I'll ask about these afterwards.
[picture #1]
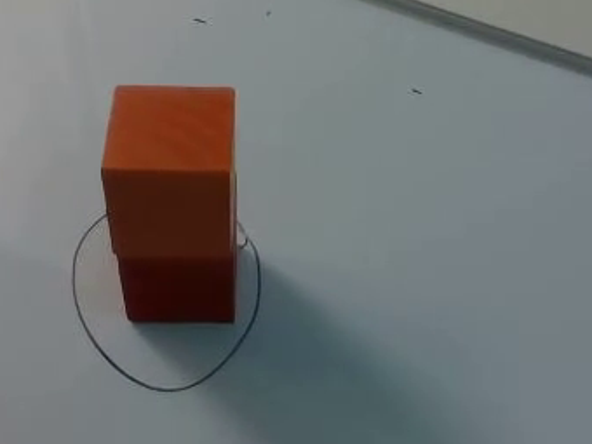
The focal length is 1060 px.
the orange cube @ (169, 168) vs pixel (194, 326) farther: pixel (194, 326)
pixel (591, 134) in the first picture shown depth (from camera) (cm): 58
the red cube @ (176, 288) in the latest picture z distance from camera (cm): 45
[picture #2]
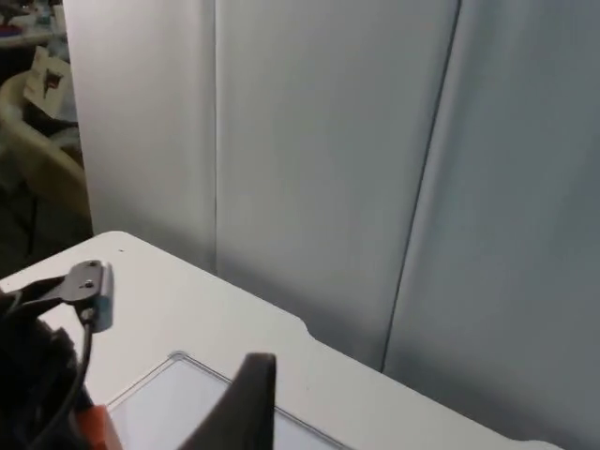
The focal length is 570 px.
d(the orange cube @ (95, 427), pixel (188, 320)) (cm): 51
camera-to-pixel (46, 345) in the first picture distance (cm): 46
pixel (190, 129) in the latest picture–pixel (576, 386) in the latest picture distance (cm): 73
